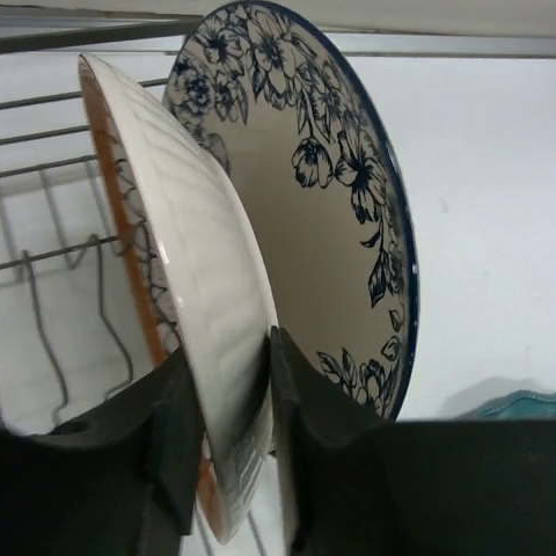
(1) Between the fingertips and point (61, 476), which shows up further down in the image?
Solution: In the image, point (61, 476) appears further down.
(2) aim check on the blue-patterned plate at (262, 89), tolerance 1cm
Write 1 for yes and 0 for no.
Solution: 0
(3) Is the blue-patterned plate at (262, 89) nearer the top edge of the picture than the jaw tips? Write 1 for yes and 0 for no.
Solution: 1.
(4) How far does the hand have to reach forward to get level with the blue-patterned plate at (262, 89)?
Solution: Close to 111mm.
